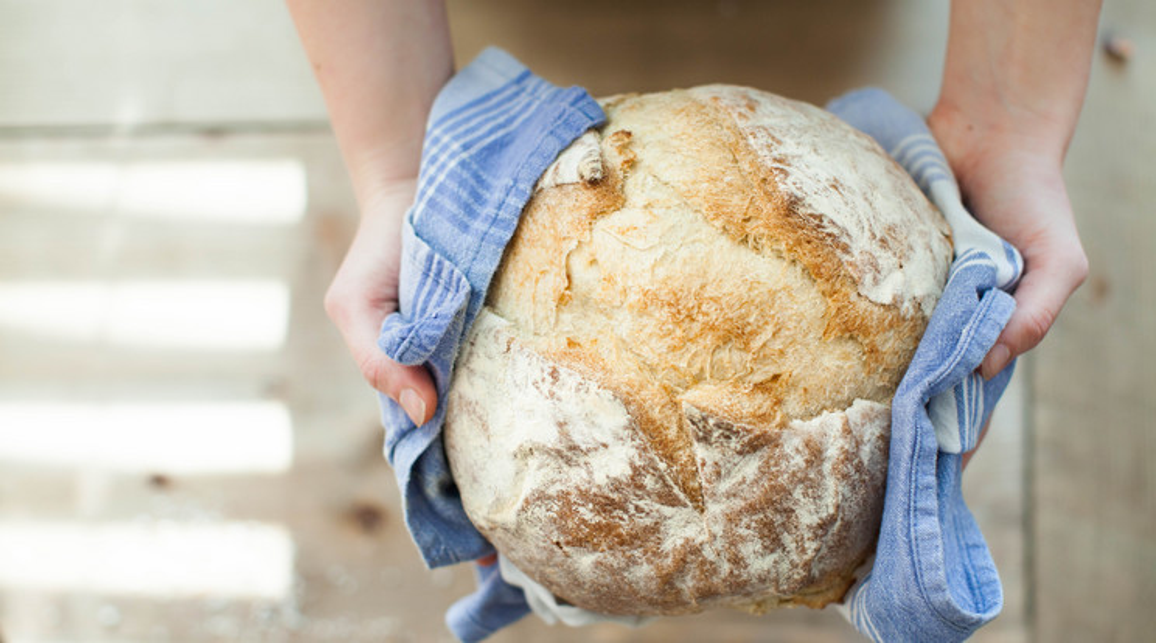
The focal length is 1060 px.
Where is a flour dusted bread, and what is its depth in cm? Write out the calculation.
Pixel: (696, 356)
Edges: (580, 603), (813, 109)
Size in pixels = sqrt((813 - 580)**2 + (603 - 109)**2) = 546 px
Real size ~ 23.0 cm
Depth = focal length * real size / size in pixels = 1060 * 23.0 / 546 = 44.7 cm
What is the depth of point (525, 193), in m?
0.457
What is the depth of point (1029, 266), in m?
0.508
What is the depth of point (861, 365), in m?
0.450
